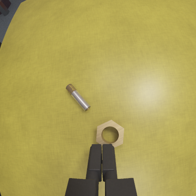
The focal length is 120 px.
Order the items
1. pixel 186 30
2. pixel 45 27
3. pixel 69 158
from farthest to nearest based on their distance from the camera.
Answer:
pixel 45 27
pixel 186 30
pixel 69 158

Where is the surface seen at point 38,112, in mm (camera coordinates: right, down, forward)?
(-94, 23, 178)

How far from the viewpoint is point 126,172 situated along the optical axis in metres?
0.141

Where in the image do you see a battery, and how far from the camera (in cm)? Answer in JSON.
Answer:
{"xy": [78, 97], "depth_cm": 16.2}

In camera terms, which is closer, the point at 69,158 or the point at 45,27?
the point at 69,158

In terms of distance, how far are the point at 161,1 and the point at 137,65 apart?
8.13 inches

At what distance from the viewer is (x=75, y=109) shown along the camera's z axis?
170 mm

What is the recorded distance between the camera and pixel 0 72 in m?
0.214

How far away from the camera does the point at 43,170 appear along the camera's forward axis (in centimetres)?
15.6

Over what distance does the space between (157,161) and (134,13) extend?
0.265 meters

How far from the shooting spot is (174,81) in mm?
159

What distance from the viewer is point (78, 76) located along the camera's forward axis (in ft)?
0.594

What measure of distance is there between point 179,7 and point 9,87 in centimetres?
41.9

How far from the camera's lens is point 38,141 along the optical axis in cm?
16.7

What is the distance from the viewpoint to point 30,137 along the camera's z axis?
17.1 cm

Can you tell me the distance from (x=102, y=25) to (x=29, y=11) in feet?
0.786

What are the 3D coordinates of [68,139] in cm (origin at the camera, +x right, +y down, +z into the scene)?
(-4.2, 5.8, 16.2)

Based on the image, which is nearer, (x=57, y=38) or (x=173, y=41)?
(x=173, y=41)

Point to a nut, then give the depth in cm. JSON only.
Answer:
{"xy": [109, 124], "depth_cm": 14.3}
